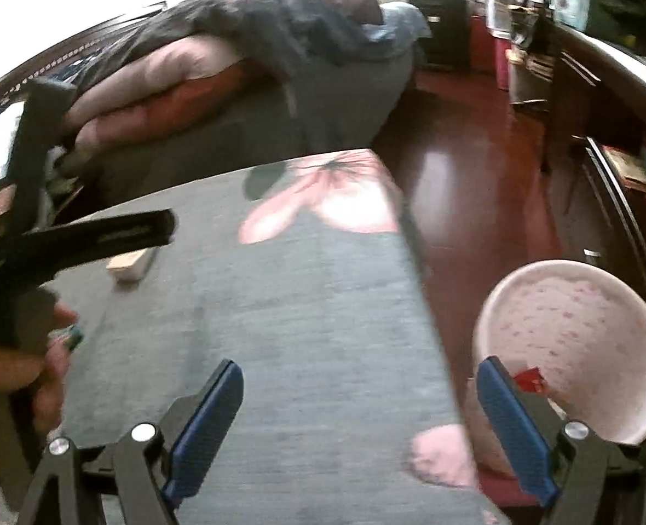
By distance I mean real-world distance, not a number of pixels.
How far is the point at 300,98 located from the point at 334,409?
55.5 cm

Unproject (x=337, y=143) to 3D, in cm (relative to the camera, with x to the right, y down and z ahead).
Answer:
(3.4, -31.5, 85.7)

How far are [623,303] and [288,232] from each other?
0.363m

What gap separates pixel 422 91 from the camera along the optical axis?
1.932 metres

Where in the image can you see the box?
(133, 264)

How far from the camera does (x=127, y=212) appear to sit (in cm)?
37.8

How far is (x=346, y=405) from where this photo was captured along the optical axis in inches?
6.68

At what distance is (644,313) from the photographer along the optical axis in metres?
0.229

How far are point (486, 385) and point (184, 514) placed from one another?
17.0 cm

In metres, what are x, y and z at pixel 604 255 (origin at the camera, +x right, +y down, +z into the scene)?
(0.568, -0.019, 0.510)

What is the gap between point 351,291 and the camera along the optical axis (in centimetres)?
22.5

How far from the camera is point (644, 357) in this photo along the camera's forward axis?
22.2cm

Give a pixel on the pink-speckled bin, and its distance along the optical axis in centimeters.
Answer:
(573,312), 32.6 centimeters

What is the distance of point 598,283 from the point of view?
28.1 cm

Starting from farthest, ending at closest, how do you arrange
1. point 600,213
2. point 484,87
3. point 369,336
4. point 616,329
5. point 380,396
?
point 484,87 → point 600,213 → point 616,329 → point 369,336 → point 380,396

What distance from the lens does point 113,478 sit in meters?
0.055

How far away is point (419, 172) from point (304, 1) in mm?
864

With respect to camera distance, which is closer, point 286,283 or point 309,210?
point 286,283

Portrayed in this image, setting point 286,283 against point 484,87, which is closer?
point 286,283
